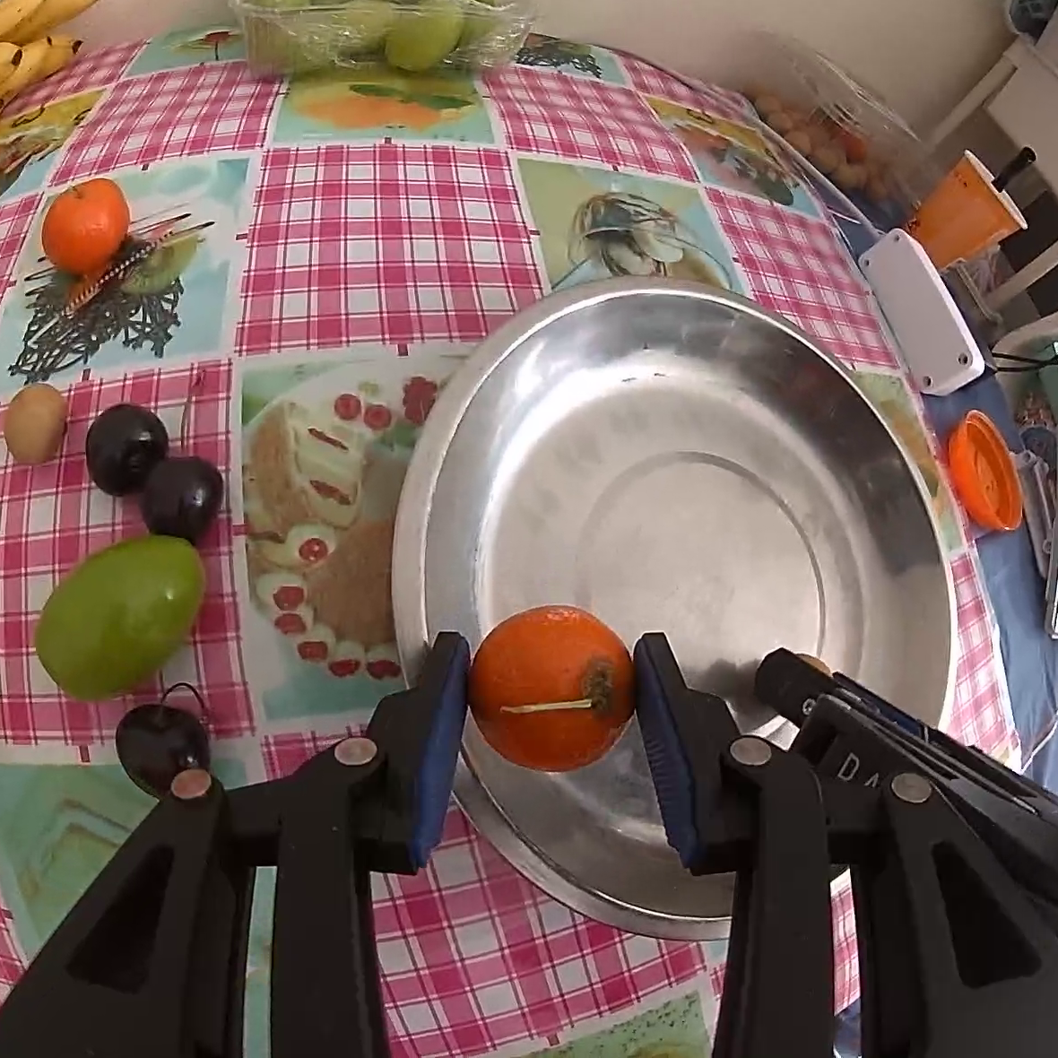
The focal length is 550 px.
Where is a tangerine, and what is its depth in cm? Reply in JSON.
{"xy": [551, 675], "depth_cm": 10.1}
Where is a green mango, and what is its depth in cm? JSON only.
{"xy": [124, 611], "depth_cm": 10.6}
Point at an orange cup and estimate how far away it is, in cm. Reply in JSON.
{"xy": [965, 213], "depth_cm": 30.3}
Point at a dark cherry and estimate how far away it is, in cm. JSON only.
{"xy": [128, 440], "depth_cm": 12.6}
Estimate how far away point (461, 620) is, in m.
0.15
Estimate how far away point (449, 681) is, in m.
0.10
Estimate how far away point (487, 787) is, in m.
0.12
